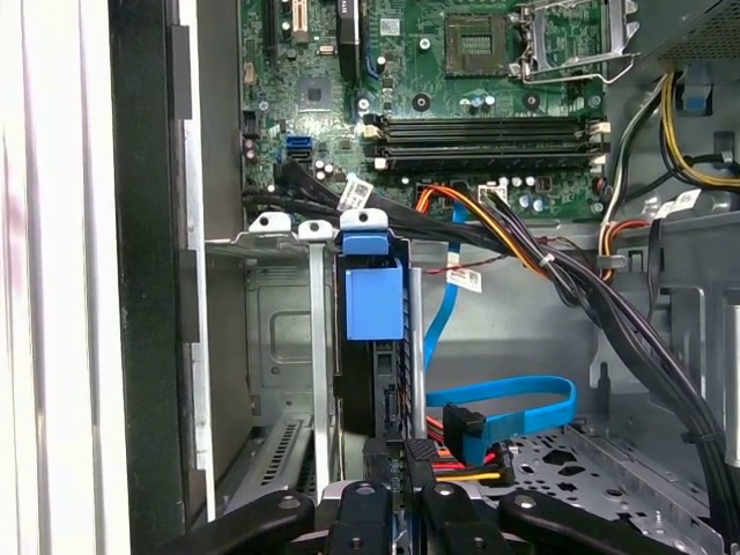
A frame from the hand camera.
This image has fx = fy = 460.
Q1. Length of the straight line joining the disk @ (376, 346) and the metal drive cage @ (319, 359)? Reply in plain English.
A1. Between the disk @ (376, 346) and the metal drive cage @ (319, 359), the distance is 22 mm.

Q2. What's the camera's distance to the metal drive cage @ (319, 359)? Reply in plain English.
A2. Along the camera's viewing axis, the metal drive cage @ (319, 359) is 175 mm out.

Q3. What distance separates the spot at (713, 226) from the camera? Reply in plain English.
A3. The spot at (713, 226) lies at roughly 221 mm from the camera.

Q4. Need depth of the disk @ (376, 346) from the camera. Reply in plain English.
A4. The camera sees the disk @ (376, 346) at a depth of 177 mm.

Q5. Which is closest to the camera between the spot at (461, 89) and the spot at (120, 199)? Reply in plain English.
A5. Measured from the camera, the closer of the spot at (461, 89) and the spot at (120, 199) is the spot at (120, 199).

